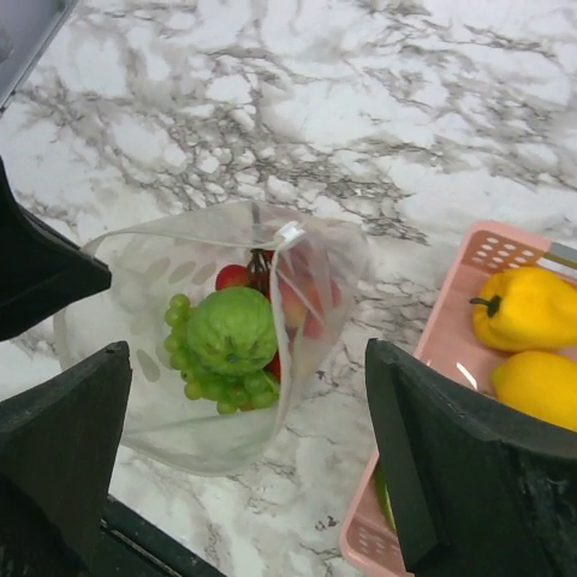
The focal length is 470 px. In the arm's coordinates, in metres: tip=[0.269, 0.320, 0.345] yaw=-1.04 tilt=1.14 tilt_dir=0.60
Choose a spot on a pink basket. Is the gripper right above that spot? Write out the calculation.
Pink basket: pixel (481, 247)
Going straight down, the gripper lands at: (317, 400)
Offset right in the image ≈ 0.155 m
Offset up in the image ≈ 0.128 m
Image right, in the arm's axes = (cos(yaw), sin(yaw)) = (cos(-1.04), sin(-1.04)) = (0.506, -0.862)
Image up, in the arm's axes = (-sin(yaw), cos(yaw)) = (0.862, 0.506)
Move = offset right × image right + offset up × image up = 0.155 × (0.506, -0.862) + 0.128 × (0.862, 0.506) = (0.189, -0.069) m
New position = tip + move = (0.269, 0.320) + (0.189, -0.069) = (0.458, 0.251) m
Distance to move = √(0.189² + (-0.069)²) = 0.201 m
Lined up (within 0.02 m)? 0.201 ≥ 0.02, so no
